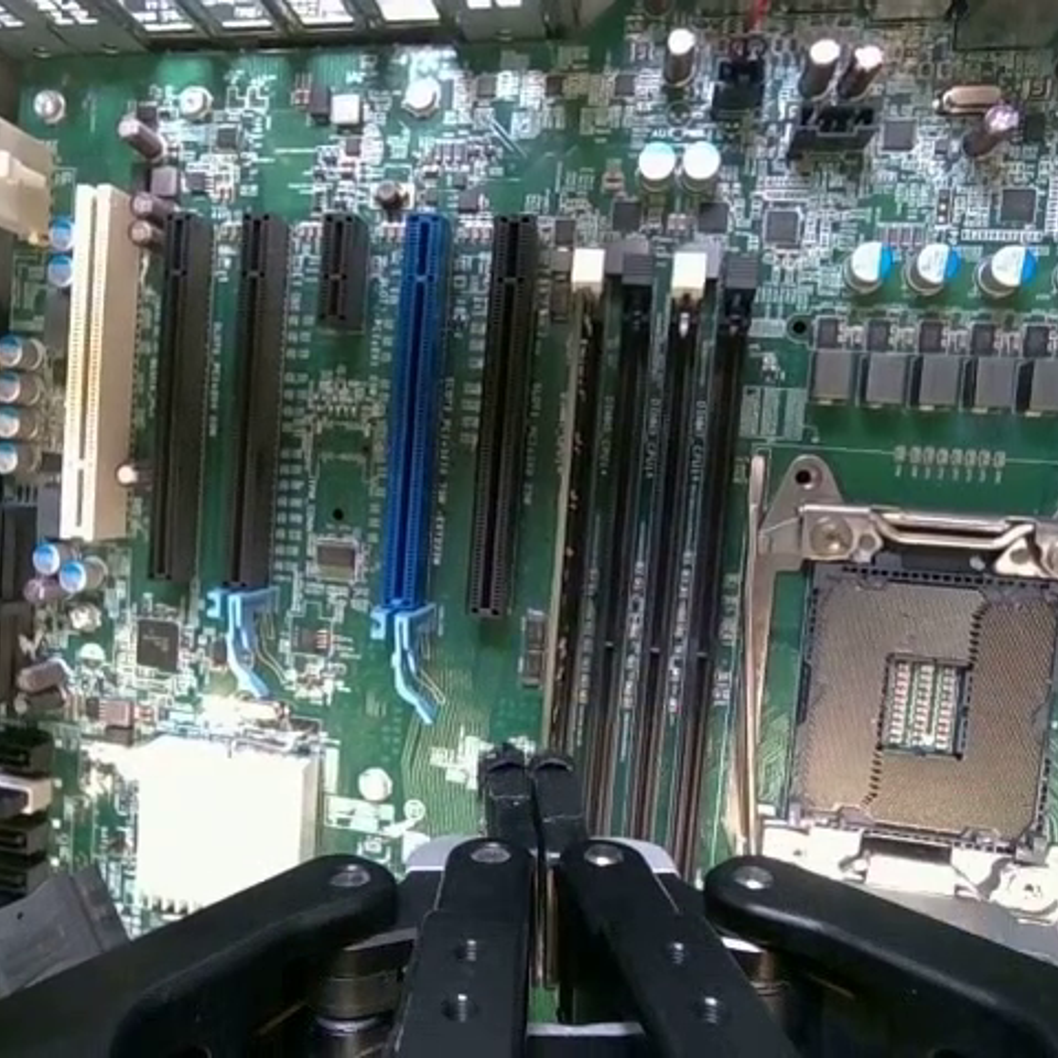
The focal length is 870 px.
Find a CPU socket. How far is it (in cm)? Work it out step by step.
Location: (931, 706)
Edges: (931, 899), (956, 514)
Span in pixels = √((956 - 931)² + (899 - 514)²) = 386 px
True span ≈ 8.2 cm
Depth = focal length × true span / span in pixels = 870 × 8.2 / 386 = 18.5 cm
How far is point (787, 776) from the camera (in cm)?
19.0
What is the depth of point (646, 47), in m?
0.19
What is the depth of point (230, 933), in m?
0.09
